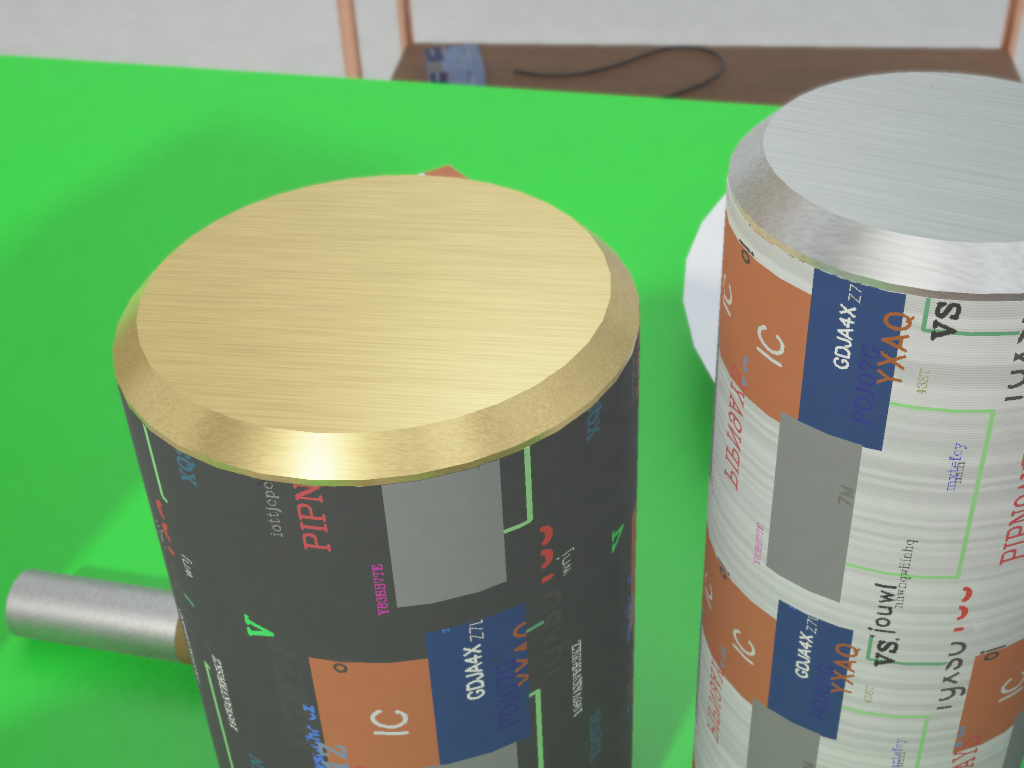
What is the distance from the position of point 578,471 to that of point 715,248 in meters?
0.20

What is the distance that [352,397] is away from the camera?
0.556 ft

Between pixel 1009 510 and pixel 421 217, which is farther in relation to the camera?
pixel 421 217

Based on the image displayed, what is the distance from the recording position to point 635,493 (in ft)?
0.67

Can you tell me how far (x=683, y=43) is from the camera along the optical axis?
2.65 m

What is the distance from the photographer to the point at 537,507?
0.17m

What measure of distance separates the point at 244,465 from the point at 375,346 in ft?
0.08

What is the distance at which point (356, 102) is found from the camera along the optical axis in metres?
0.50

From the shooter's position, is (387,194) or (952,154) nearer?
(952,154)

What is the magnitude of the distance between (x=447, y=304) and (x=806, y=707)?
7.7cm

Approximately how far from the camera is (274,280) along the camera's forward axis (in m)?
0.19

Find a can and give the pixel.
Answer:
(396,476)

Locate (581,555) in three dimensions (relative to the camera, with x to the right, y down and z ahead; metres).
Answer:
(0.010, 0.024, 0.187)

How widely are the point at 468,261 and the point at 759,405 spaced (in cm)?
4.8

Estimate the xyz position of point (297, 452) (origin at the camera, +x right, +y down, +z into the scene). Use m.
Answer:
(-0.026, 0.008, 0.164)

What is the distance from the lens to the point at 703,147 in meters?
0.46

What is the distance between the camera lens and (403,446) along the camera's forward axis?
0.16 metres

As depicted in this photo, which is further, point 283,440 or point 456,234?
point 456,234
